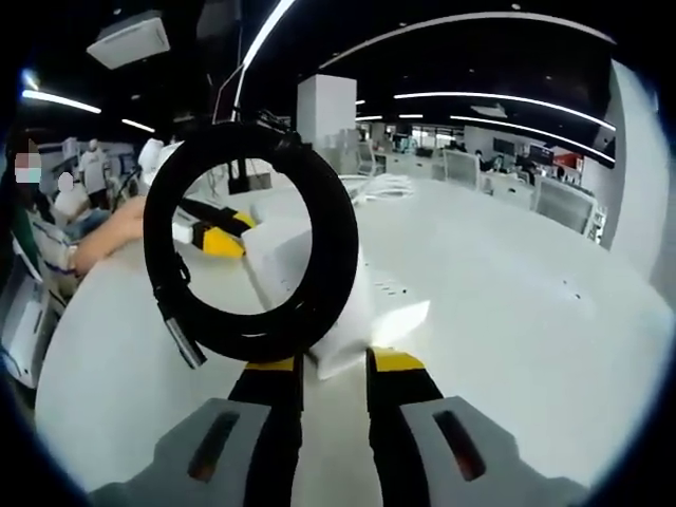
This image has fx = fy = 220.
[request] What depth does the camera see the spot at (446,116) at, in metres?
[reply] Approximately 3.882 m.
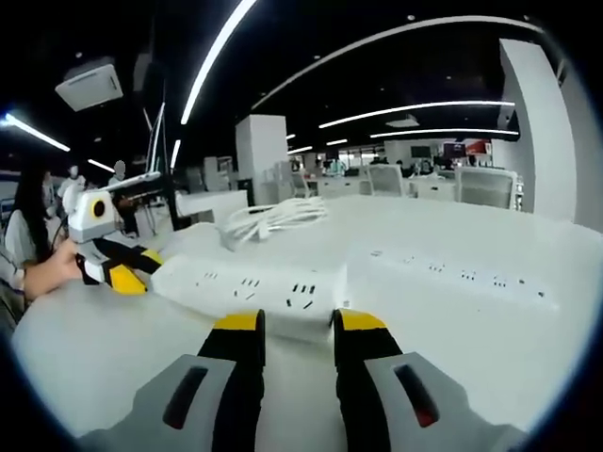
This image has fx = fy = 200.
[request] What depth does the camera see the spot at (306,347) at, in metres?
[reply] Approximately 0.123 m.
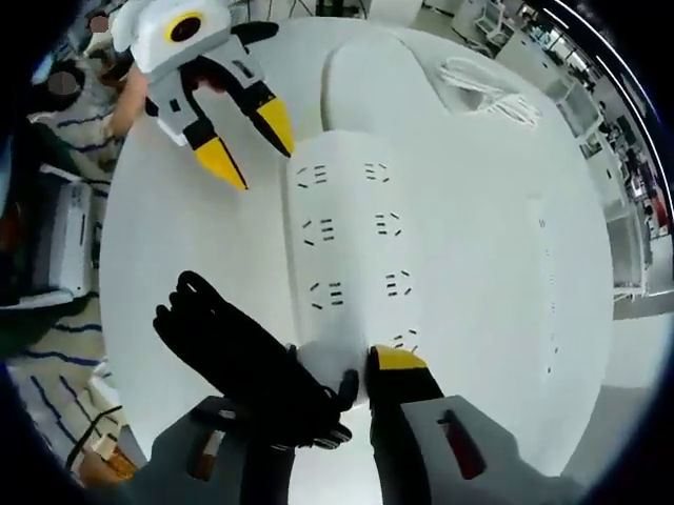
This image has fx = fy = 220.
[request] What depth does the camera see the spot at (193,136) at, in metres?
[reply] Approximately 0.108 m.
